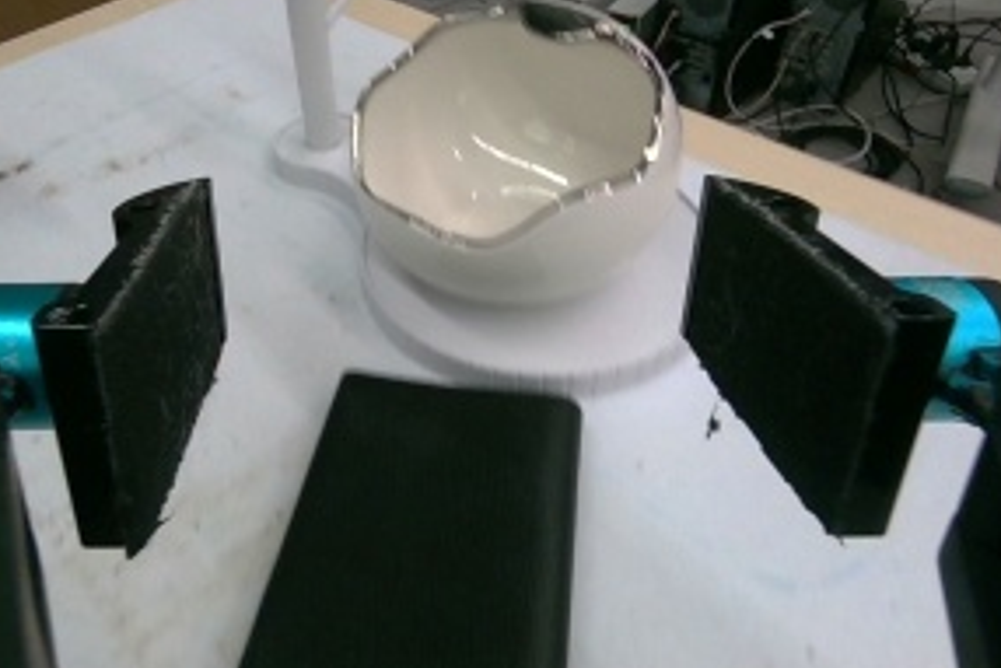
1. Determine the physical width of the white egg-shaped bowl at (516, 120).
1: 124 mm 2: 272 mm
1
